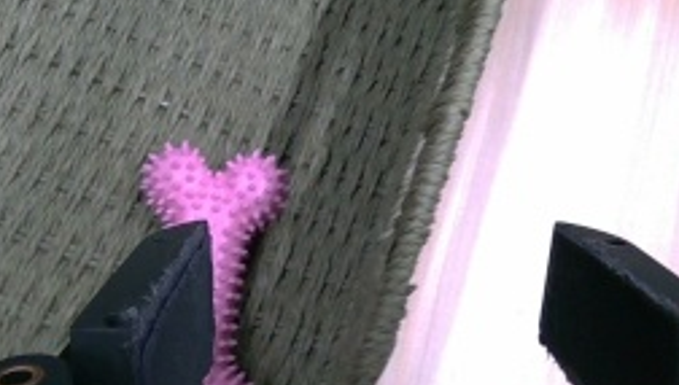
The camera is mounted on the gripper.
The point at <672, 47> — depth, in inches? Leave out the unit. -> 12.1
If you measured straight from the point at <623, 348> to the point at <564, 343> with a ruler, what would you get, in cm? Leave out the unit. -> 1.7
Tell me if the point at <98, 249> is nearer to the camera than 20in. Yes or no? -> Yes.
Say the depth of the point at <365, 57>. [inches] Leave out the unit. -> 10.9
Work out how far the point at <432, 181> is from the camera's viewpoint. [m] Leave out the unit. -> 0.143
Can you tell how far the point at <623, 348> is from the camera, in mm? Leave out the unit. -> 81
